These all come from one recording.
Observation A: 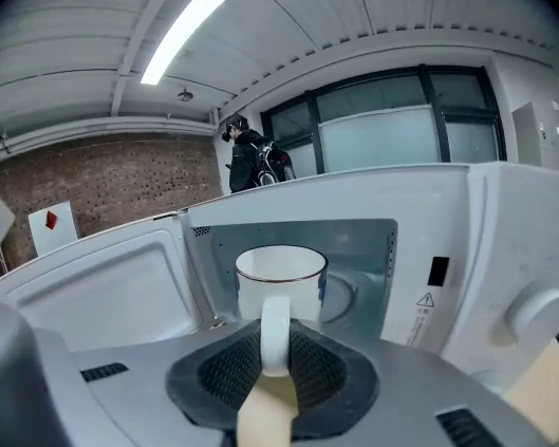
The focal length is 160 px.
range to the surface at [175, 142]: 241 centimetres
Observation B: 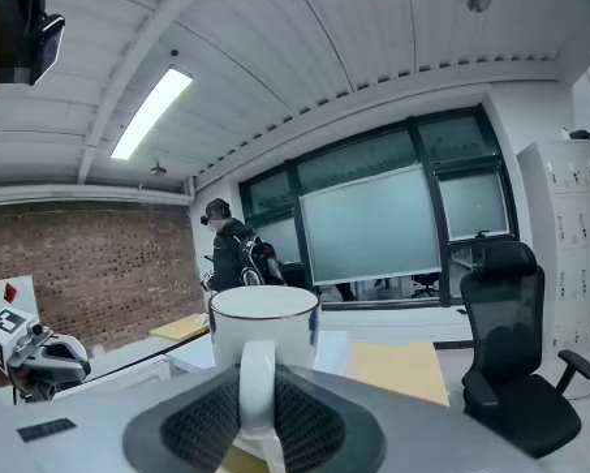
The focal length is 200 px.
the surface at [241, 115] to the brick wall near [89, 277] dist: 279 centimetres
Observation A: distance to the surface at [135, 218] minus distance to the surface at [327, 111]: -31 centimetres
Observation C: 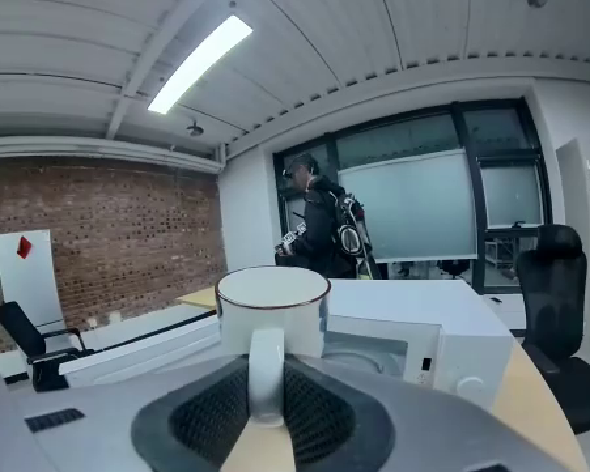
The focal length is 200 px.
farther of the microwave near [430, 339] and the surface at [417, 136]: The surface at [417, 136]
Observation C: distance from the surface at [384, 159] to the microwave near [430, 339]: 271 centimetres
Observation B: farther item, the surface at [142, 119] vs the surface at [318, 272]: The surface at [318, 272]
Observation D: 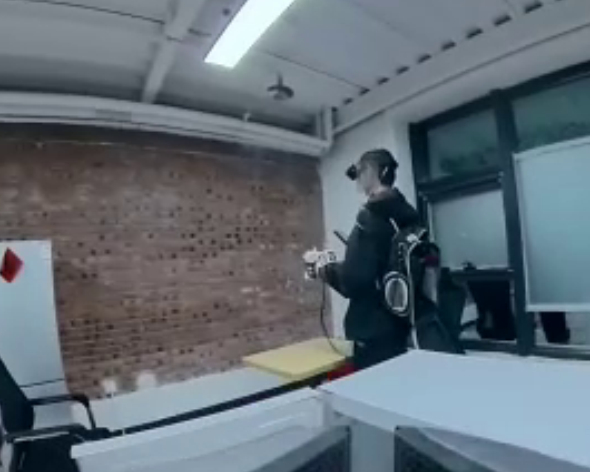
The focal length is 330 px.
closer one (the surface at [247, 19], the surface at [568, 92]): The surface at [247, 19]
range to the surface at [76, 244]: 250 centimetres
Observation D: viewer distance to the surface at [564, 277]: 195 centimetres
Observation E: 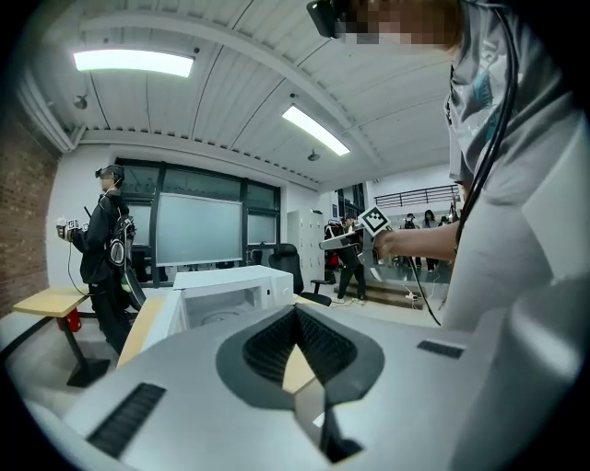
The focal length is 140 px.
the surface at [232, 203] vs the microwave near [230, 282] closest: The microwave near [230, 282]
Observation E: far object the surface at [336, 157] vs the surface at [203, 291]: The surface at [336, 157]
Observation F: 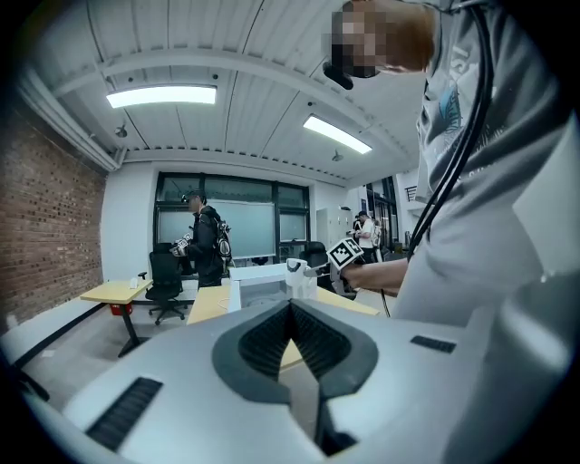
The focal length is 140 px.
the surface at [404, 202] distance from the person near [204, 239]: 803 centimetres
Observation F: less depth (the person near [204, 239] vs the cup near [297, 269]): The cup
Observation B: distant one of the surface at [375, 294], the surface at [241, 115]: The surface at [375, 294]
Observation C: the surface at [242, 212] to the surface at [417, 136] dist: 272 centimetres
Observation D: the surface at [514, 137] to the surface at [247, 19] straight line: 217 centimetres
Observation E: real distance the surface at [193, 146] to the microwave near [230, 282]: 265 centimetres
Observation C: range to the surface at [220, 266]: 327 centimetres
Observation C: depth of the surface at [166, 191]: 255 centimetres
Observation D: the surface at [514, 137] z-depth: 233 centimetres
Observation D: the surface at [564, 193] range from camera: 197 centimetres
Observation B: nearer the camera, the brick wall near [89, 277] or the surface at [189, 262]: The brick wall near [89, 277]
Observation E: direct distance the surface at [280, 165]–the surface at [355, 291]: 324 centimetres
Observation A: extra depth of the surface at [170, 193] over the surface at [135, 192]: 45 centimetres
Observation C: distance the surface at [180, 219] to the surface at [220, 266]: 108 centimetres
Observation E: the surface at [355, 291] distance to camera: 267 centimetres
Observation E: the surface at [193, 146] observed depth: 182 centimetres
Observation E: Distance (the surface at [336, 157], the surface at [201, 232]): 307 centimetres
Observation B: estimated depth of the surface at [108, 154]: 172 centimetres
